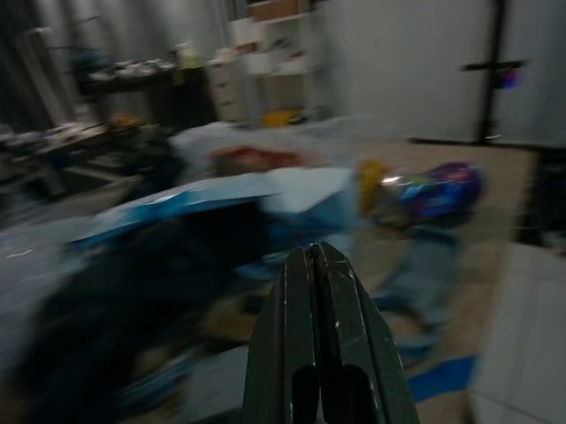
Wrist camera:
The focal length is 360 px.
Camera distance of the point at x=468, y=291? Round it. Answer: I'd say 12in.
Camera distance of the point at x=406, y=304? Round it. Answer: I'd say 12in.
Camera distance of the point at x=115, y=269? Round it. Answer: I'd say 11in.
